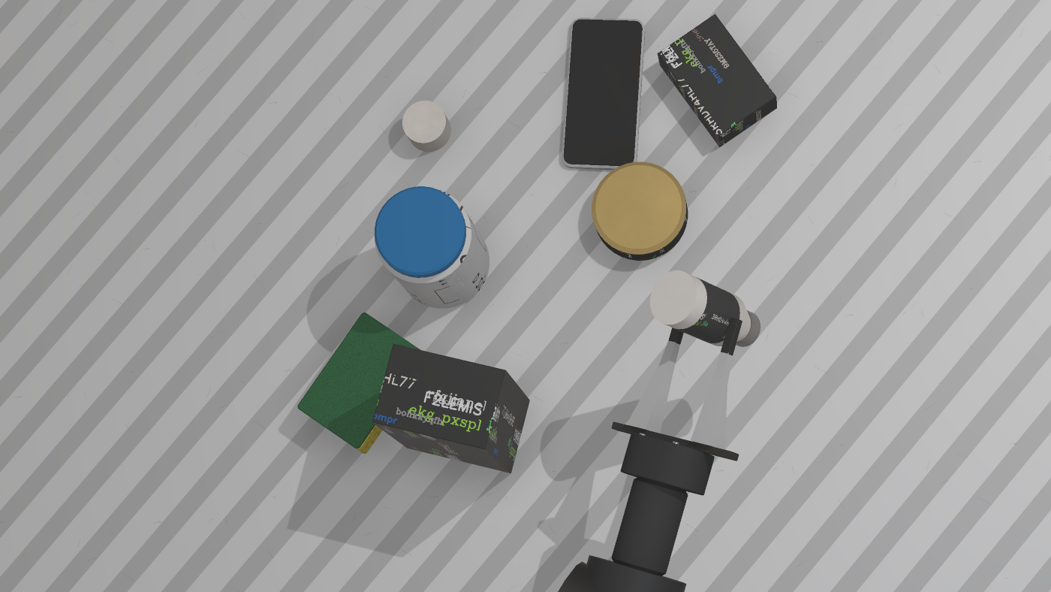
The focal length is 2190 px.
Tell me how far into the scene the box at pixel (717, 80) sits, measured from the camera. 1.97 m
Camera-to-can at pixel (639, 211) range? 1.95 m
Depth of the jar at pixel (432, 247) from the viewer? 1.86 m
What's the range from the camera to the phone at pixel (603, 93)? 2.01 m
From this vantage point, how far off is the point at (758, 65)? 2.00 m
